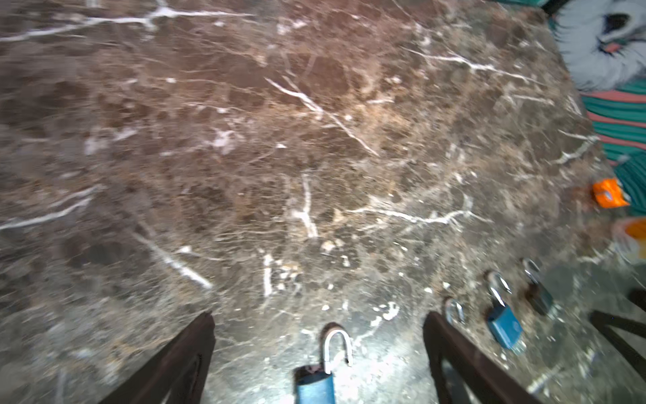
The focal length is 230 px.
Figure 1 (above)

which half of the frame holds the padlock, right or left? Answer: right
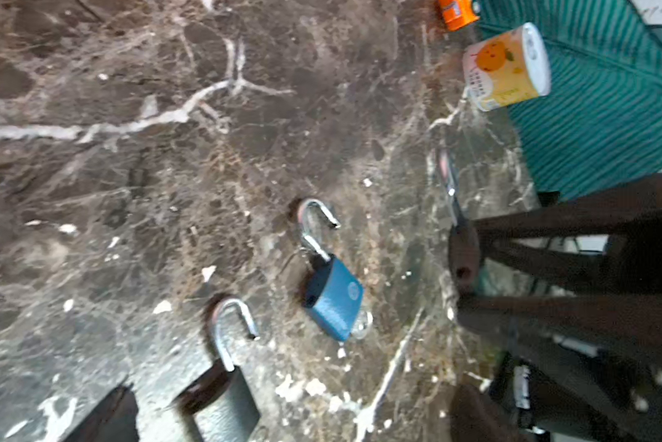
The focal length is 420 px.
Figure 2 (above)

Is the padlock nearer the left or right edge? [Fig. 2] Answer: left
